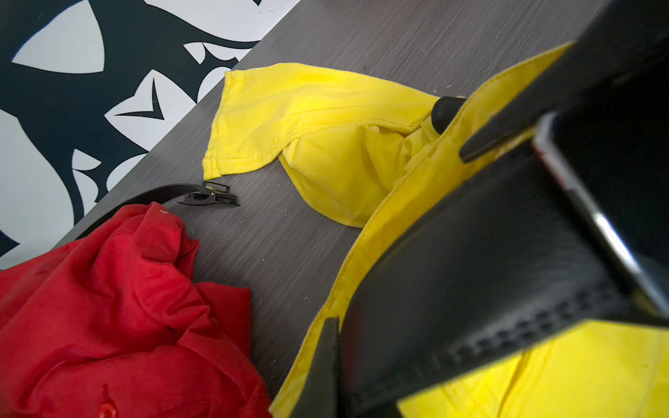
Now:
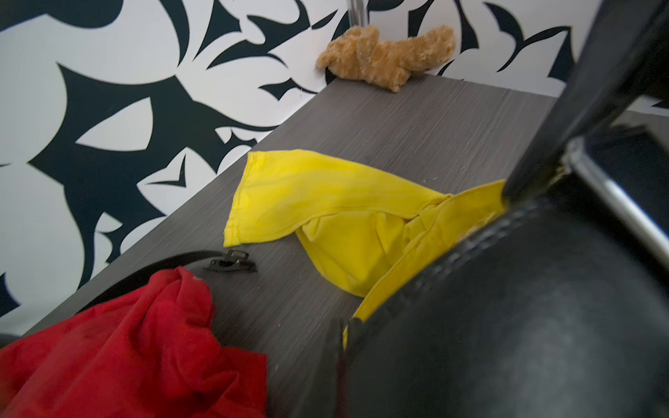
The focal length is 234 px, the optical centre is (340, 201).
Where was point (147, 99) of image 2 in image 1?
[85, 3]
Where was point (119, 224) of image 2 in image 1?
[97, 161]
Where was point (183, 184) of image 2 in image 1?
[160, 115]
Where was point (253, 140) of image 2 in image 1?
[234, 59]
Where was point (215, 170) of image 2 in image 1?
[194, 98]
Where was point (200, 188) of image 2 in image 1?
[179, 119]
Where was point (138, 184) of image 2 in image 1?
[106, 115]
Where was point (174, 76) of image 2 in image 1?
out of view
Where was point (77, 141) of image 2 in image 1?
[14, 61]
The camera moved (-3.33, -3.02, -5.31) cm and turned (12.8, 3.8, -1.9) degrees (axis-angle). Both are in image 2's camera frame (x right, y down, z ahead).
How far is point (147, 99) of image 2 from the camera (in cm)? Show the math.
Match in image 1: (85, 3)
Lens distortion: small, but non-square pixels can throw off triangulation
Depth by eye ~ 39.8 cm
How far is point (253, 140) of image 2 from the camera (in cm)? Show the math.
Match in image 1: (234, 59)
Lens distortion: small, but non-square pixels can throw off triangulation
Depth by eye ~ 56.6 cm
